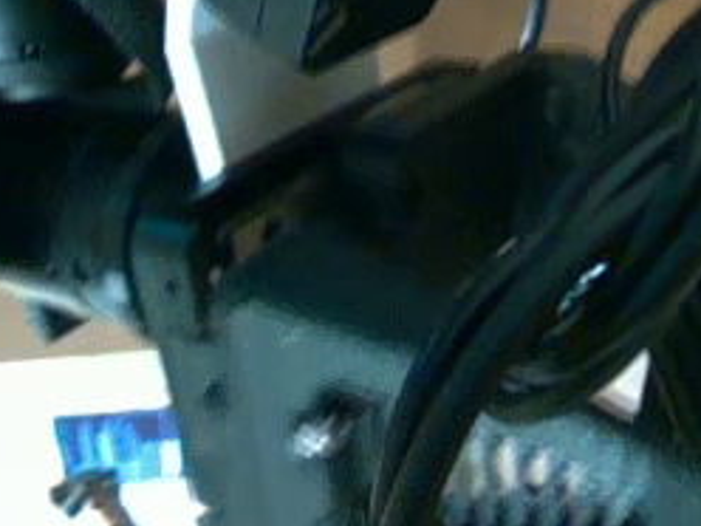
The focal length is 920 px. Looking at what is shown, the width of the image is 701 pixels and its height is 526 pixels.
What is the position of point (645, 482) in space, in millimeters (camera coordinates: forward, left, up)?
(120, -39, -29)

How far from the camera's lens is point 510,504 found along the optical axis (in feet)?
0.424

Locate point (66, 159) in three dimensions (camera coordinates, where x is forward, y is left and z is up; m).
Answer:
(0.198, 0.060, 0.022)

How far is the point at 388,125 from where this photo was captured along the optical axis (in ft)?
0.574

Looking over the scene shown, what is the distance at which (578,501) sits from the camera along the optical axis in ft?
0.412

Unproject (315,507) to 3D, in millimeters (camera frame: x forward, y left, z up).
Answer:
(141, 5, -37)

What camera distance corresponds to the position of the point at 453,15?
0.720 m

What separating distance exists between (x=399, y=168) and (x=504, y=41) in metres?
0.485

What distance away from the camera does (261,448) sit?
0.471ft

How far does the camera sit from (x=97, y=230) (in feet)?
0.612

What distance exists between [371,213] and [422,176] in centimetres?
1.2

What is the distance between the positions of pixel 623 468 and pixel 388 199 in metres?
0.066

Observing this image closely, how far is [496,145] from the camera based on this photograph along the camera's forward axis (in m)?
0.189

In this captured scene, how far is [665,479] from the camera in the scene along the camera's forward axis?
11.9cm

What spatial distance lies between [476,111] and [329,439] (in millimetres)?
79

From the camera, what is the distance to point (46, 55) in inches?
7.61

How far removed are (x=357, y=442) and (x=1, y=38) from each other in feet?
0.382

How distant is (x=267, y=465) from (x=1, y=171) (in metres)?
0.105
